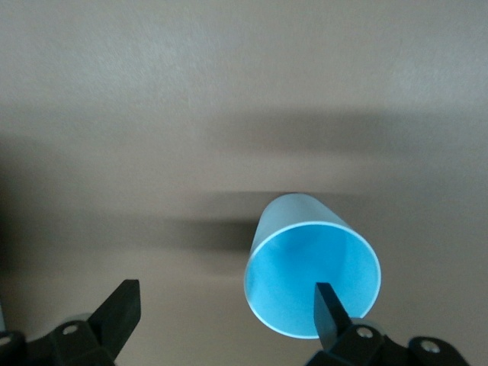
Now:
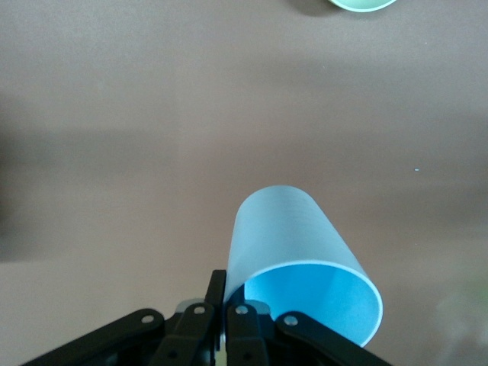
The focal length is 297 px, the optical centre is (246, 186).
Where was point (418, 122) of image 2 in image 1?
out of view
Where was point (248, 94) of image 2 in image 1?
[444, 147]
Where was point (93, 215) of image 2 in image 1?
[160, 336]
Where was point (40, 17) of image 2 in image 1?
[118, 28]
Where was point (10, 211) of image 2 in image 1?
[39, 324]
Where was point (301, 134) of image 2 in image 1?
out of view
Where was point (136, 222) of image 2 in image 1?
[225, 350]
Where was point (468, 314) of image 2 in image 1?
out of view
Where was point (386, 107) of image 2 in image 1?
out of view
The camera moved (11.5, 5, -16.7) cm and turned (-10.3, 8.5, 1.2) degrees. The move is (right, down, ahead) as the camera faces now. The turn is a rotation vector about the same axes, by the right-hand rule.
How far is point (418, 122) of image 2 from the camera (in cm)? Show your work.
Same point in image 1: out of view, so can't triangulate
Estimated depth ~ 45.3 cm
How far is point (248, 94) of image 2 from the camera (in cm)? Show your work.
Same point in image 1: (444, 147)
Lens distortion: small
Without the rotation = (444, 147) rotated by (10.3, -8.5, -1.2) degrees = (391, 93)
Parallax in x = 391 - 248 = 143 px
Pixels from centre = 391 - 246 = 145 px
Depth = (focal length * move right - pixels from centre * move ahead) / parallax = (297 * 11.5 - 145 * (-16.7)) / 143 = (3415.5 - (-2421.5)) / 143 = 5837 / 143 = 40.8 cm
